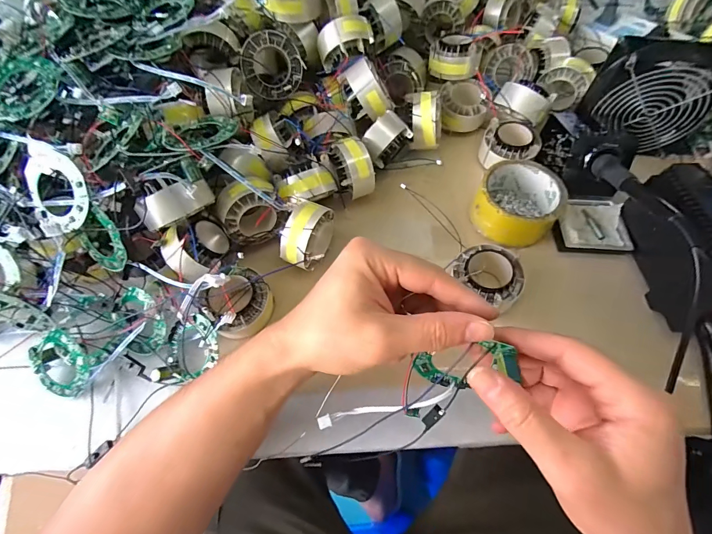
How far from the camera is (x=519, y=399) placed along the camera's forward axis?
0.184 m

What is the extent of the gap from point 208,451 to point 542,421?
207mm

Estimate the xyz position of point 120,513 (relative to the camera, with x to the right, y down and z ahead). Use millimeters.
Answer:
(-154, 161, 226)

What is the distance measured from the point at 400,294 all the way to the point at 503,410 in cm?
9.3

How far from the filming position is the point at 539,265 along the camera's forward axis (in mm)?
369

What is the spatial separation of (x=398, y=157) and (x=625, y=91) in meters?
0.252

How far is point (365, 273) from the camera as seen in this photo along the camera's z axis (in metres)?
0.205

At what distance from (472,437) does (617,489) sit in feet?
0.434

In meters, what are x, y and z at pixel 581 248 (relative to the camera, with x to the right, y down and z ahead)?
(0.236, -0.020, 0.364)

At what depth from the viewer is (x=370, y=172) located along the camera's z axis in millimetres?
376

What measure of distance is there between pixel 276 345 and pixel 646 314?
35.8 centimetres

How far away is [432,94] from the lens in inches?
15.96

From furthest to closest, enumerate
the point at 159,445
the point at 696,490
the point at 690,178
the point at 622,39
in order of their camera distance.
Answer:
1. the point at 696,490
2. the point at 622,39
3. the point at 690,178
4. the point at 159,445

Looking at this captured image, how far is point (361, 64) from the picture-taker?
383 millimetres

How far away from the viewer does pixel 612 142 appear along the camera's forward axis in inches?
14.07

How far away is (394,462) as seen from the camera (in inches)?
34.23

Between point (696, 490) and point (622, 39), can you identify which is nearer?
point (622, 39)

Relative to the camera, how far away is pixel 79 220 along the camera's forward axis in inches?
11.61

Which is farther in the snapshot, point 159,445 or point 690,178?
point 690,178

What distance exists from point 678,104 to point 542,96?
13.6cm

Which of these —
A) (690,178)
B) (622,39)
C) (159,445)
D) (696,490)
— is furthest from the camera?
(696,490)

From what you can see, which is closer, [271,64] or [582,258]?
[582,258]

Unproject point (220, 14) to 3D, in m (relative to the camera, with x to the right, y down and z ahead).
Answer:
(-0.139, -0.258, 0.356)
